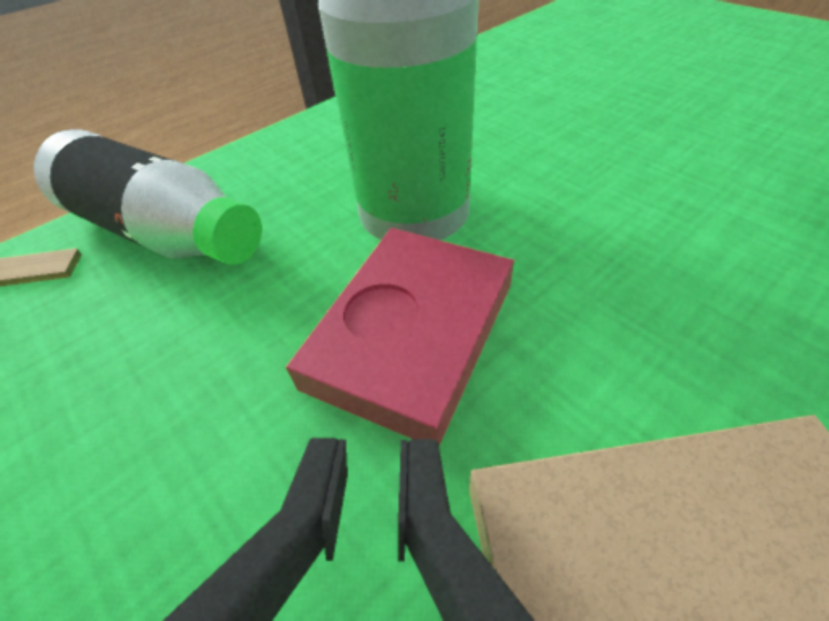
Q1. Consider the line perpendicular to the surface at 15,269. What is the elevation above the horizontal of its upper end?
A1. 89 degrees

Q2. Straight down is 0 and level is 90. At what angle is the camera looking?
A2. 40 degrees

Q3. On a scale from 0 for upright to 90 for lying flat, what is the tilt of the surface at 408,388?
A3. 90 degrees

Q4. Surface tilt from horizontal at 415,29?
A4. 90 degrees

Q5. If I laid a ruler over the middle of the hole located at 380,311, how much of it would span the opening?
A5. 0.032 m

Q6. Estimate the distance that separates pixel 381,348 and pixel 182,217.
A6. 0.117 m

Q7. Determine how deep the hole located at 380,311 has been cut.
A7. 0.003 m

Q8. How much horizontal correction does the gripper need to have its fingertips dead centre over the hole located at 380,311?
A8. 0.067 m

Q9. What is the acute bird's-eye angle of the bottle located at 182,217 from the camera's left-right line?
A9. 30 degrees

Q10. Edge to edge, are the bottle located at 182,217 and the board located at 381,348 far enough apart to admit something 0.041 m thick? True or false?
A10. true

